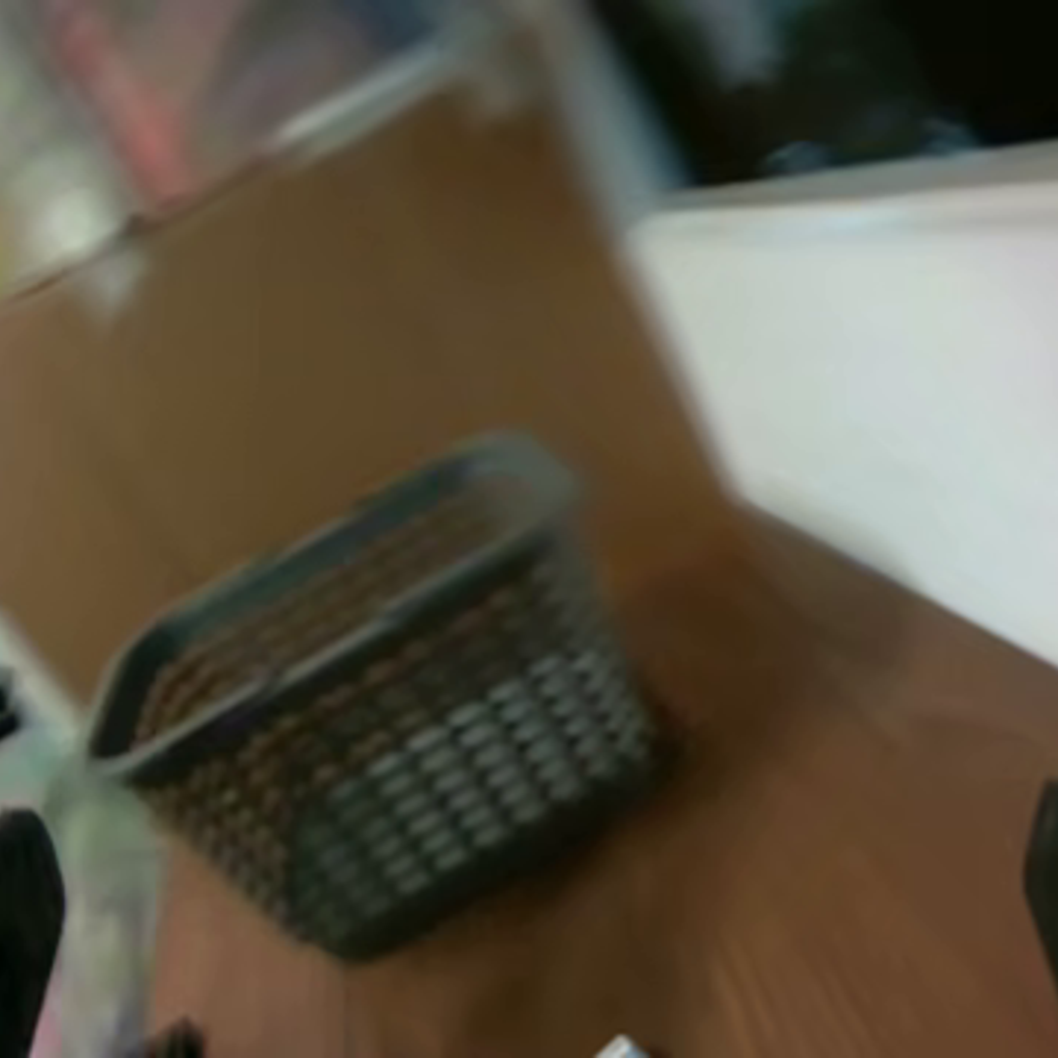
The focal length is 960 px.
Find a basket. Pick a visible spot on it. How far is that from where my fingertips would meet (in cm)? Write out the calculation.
Where the fingertips would meet: at (521, 875), depth ~ 9.5 cm
Basket: at (371, 721), depth ~ 69.2 cm
Ahead = object depth - fingertip depth = 69.2 - 9.5 = 59.7 cm
Right of the fingertips ~ -11.0 cm
Down from the fingertips ~ 10.8 cm
Straight-line distance = sqrt(ahead**2 + right**2 + down**2) = sqrt(59.7**2 + (-11.0)**2 + 10.8**2) = 61.7 cm
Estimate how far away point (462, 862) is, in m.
0.769
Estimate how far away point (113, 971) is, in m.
1.099
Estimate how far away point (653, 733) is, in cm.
80.5
